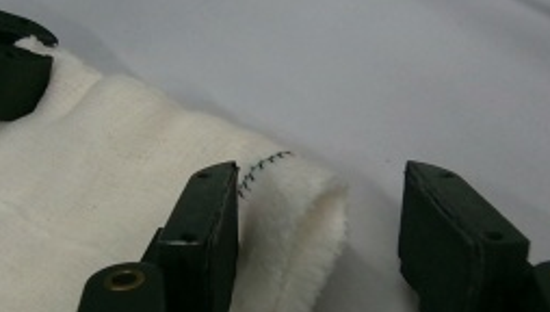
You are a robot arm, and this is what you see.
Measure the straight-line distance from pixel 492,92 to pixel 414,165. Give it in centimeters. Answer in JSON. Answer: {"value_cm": 5.7}
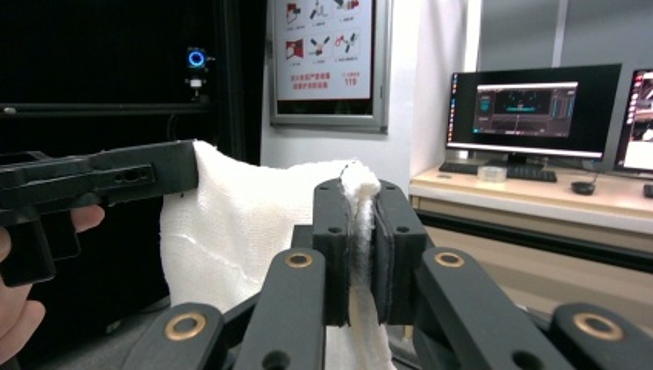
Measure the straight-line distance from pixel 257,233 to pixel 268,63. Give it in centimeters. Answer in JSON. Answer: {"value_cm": 157.2}
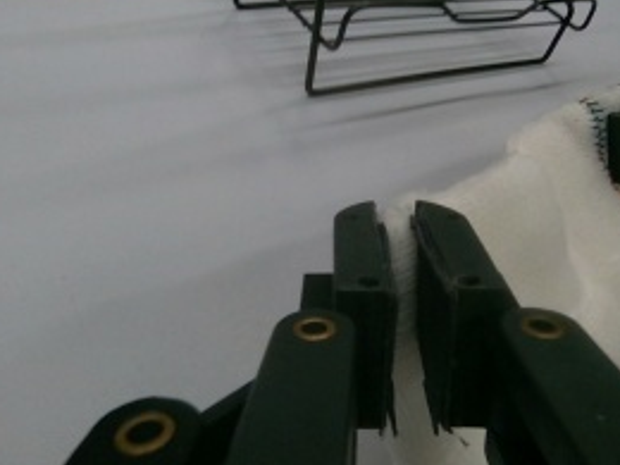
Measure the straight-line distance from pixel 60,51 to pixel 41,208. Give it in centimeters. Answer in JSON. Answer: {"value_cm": 11.9}
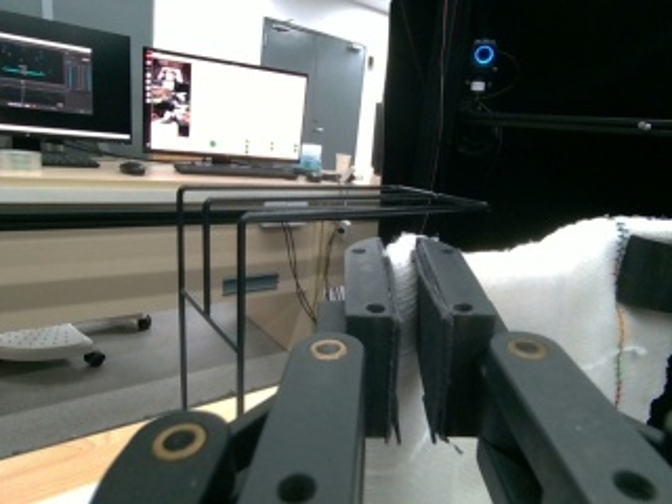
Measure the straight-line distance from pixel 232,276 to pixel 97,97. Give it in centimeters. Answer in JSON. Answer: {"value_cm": 74.0}
